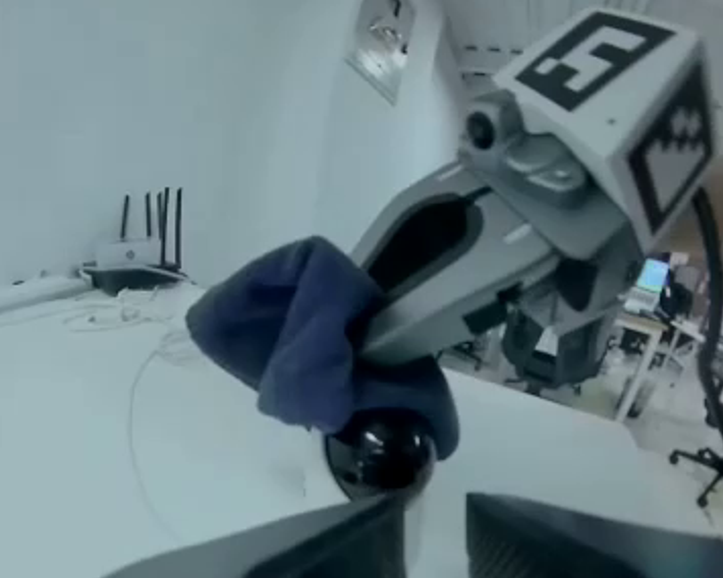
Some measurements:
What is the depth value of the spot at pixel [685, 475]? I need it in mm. 898
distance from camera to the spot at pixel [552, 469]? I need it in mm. 231
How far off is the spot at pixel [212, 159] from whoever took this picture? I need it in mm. 984
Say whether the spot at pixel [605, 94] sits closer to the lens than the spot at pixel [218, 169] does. yes
